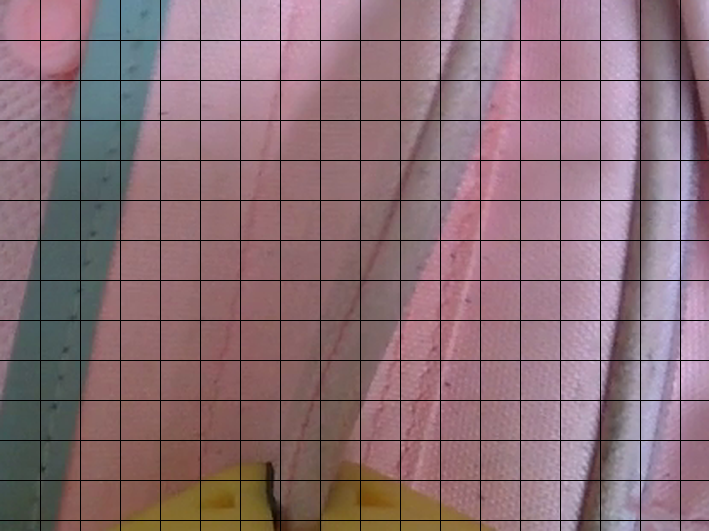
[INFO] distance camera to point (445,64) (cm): 9.2
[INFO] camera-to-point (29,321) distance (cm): 9.0
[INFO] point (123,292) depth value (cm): 9.2
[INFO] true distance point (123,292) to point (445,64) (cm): 5.4
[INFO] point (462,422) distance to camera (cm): 10.3
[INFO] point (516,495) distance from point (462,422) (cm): 1.3
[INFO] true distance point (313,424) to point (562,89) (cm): 6.2
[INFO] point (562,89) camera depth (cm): 10.5
